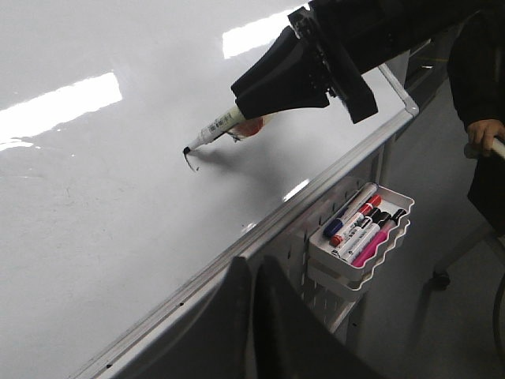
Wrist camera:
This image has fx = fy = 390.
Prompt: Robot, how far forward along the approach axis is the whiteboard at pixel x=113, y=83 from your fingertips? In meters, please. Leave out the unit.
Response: 0.250

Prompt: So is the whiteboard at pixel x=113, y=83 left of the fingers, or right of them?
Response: left

